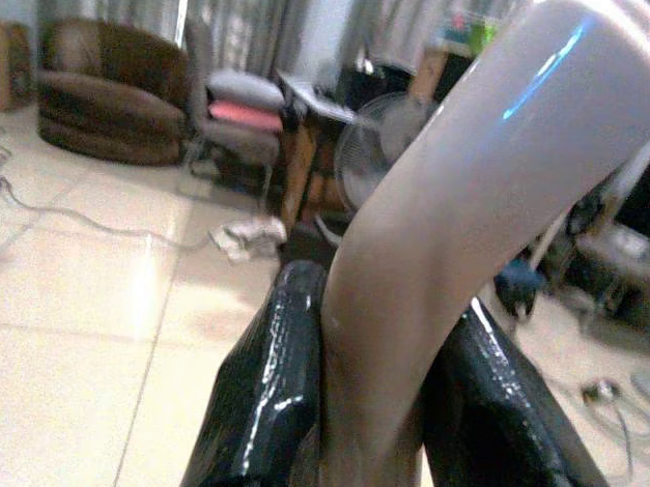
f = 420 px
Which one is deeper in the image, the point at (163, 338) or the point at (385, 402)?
point at (163, 338)
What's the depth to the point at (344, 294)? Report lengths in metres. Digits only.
0.064
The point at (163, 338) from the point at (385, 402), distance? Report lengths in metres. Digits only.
1.196
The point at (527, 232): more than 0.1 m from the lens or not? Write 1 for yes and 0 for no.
0
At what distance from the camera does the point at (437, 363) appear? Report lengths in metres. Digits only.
0.064
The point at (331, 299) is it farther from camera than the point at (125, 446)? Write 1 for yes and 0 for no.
0
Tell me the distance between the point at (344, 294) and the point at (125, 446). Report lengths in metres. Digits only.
1.007
